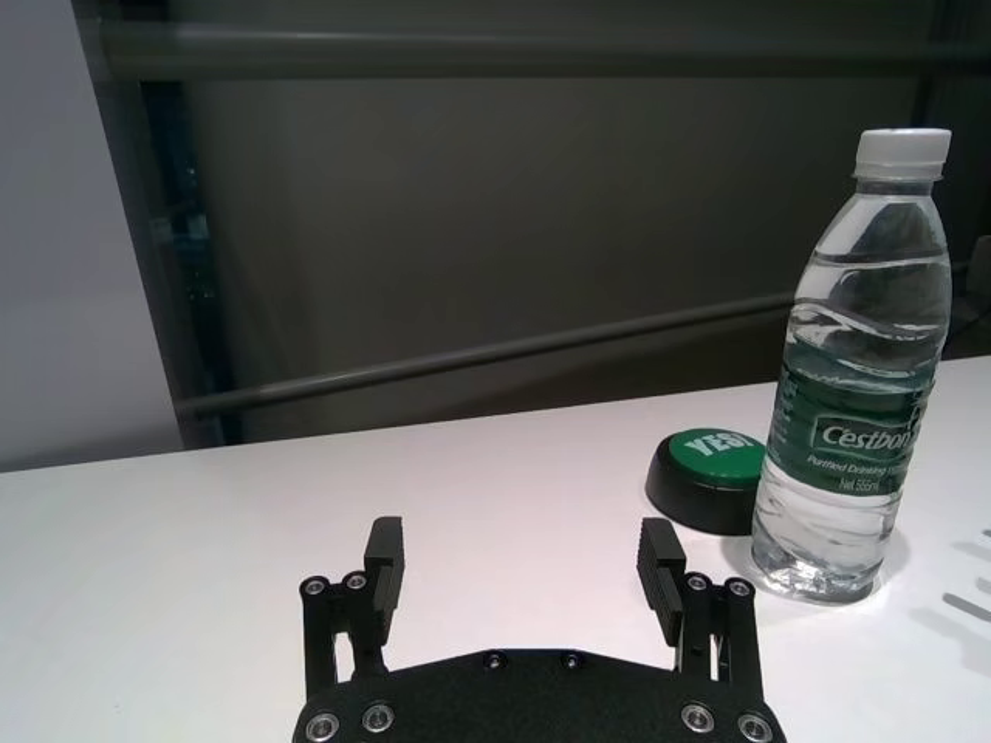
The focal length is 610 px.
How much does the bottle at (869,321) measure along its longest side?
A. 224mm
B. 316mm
A.
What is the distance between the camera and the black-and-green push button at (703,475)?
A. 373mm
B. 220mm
A.
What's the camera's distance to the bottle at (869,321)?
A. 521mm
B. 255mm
B.
